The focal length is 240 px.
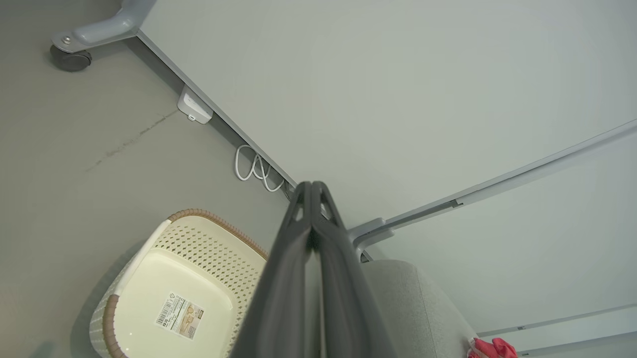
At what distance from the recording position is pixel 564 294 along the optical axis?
1077 mm

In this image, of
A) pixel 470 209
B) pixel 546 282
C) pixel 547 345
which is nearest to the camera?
pixel 470 209

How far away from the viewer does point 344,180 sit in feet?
2.654

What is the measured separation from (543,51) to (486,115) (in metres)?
0.175

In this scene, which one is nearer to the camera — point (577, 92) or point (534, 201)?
point (577, 92)

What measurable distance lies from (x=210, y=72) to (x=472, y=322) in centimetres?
175.4

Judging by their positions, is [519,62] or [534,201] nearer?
[519,62]

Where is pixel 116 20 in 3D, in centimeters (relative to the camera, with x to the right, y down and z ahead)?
(-45.7, -34.1, 53.2)

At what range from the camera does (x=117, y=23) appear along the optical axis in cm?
53.3

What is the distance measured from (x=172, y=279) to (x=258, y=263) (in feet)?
0.535

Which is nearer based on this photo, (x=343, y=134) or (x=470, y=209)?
(x=343, y=134)

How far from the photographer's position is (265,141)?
29.38 inches

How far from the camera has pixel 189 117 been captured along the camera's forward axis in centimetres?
69.3

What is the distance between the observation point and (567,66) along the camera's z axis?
0.534 m

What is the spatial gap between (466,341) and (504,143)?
21.05 inches

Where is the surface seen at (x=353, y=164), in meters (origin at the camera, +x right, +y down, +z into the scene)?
(0.115, -0.019, 0.766)

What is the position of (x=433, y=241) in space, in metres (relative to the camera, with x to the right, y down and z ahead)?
(0.459, 0.284, 0.953)

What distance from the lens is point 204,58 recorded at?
1.998ft

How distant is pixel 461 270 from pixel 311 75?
1039 millimetres

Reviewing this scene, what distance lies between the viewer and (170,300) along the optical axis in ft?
1.446

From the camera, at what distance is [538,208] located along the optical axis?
79.3cm

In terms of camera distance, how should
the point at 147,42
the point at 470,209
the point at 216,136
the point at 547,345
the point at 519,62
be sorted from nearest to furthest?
the point at 519,62
the point at 147,42
the point at 216,136
the point at 470,209
the point at 547,345

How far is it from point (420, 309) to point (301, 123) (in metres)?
0.557
